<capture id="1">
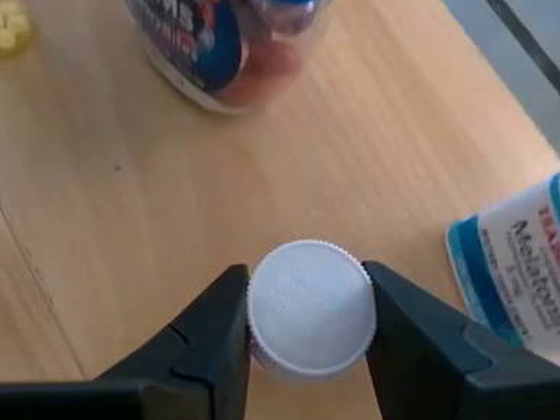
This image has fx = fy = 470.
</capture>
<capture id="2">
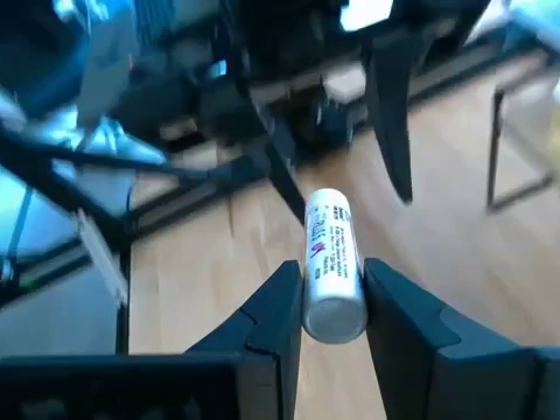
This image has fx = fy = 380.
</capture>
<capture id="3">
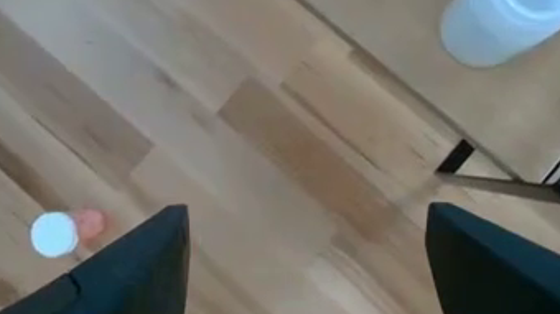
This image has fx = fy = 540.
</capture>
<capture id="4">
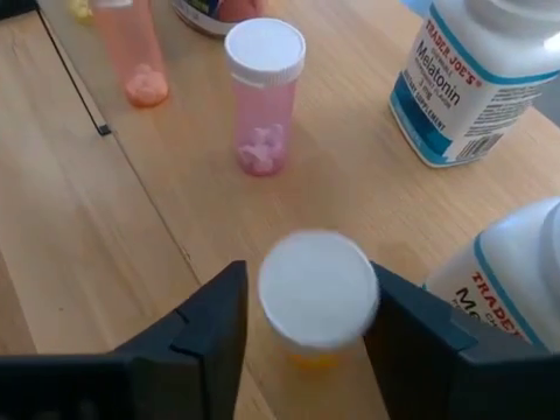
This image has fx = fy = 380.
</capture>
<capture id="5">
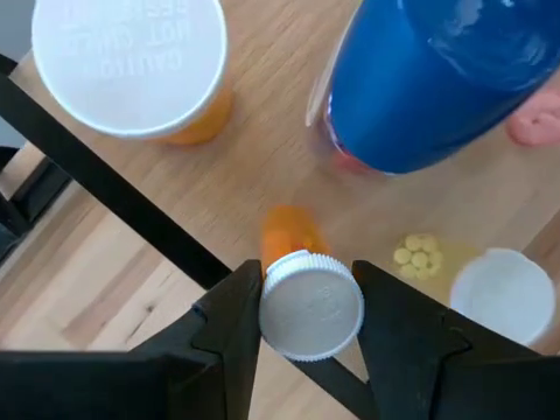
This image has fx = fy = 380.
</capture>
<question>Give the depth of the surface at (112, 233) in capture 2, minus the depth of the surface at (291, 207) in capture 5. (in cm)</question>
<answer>47.6 cm</answer>
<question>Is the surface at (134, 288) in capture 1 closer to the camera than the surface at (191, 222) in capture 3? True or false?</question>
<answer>true</answer>
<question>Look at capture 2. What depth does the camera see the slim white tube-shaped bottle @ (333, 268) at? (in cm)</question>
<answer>9.7 cm</answer>
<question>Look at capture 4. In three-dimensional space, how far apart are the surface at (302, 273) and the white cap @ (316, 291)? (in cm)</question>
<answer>0.5 cm</answer>
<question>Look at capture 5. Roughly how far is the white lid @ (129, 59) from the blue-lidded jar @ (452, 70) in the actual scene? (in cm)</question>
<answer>7.0 cm</answer>
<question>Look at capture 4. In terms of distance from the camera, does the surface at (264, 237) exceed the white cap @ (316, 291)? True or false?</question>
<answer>true</answer>
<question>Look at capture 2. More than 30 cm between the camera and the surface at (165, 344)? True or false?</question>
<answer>true</answer>
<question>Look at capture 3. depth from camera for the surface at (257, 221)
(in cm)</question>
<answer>37.2 cm</answer>
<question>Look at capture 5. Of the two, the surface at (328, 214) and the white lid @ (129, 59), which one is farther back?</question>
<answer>the surface at (328, 214)</answer>
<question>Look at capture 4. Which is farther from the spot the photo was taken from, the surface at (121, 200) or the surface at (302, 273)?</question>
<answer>the surface at (121, 200)</answer>
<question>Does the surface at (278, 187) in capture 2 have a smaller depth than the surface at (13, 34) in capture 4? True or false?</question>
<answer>true</answer>
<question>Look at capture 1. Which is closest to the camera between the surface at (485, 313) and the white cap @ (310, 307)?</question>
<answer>the white cap @ (310, 307)</answer>
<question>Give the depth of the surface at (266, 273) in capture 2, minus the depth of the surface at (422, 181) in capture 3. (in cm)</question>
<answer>14.8 cm</answer>
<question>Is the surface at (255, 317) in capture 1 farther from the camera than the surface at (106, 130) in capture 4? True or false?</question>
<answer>false</answer>
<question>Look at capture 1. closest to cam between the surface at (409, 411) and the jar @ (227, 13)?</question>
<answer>the surface at (409, 411)</answer>
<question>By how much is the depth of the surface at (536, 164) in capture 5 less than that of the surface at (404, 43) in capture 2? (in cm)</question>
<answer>3.0 cm</answer>
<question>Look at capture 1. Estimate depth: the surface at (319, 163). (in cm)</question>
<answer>16.7 cm</answer>
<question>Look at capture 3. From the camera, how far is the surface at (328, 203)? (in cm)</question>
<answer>37.0 cm</answer>
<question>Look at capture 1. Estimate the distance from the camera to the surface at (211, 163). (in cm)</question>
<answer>15.8 cm</answer>
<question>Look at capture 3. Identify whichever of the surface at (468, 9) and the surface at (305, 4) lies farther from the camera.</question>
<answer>the surface at (305, 4)</answer>
